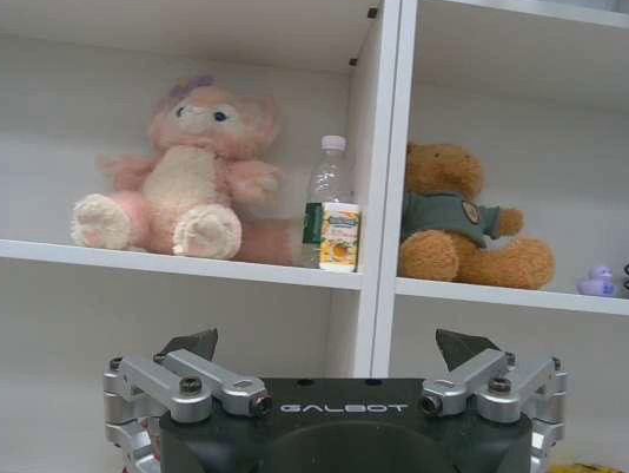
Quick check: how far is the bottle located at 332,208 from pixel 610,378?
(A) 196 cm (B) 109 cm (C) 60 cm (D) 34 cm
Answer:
C
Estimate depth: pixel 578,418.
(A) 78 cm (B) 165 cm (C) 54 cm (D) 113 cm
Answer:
A
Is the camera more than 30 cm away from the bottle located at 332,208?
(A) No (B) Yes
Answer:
B
